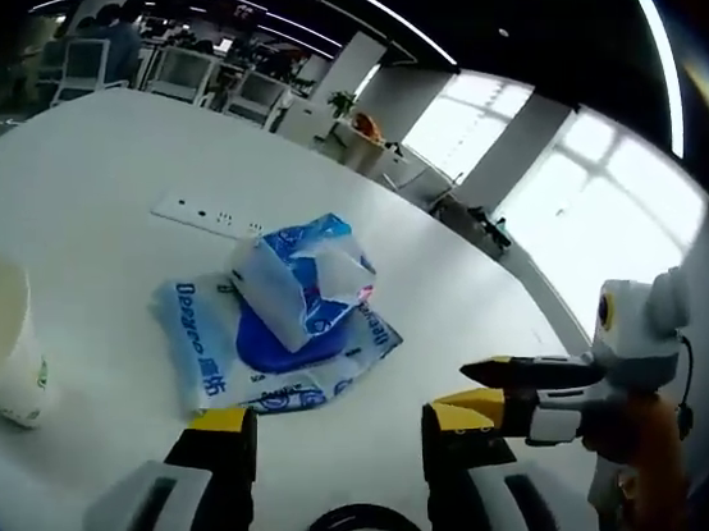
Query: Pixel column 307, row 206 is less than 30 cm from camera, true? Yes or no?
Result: no
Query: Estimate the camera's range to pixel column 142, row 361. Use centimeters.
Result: The camera sees pixel column 142, row 361 at a depth of 11.6 cm.
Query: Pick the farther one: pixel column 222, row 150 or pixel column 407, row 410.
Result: Comparing pixel column 222, row 150 with pixel column 407, row 410, the object at greater depth is pixel column 222, row 150.
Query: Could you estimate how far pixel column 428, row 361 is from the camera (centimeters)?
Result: Looking through the camera, pixel column 428, row 361 is about 26.3 cm away.
